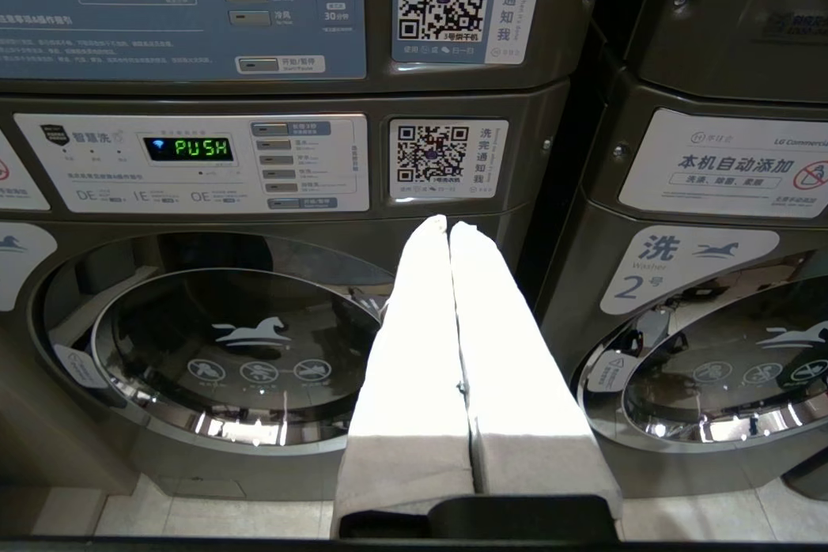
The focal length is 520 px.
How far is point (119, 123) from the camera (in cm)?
41.9
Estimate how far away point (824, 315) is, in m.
0.67
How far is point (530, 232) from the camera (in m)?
0.64
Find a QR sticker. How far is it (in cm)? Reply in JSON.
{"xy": [440, 7], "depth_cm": 36.3}
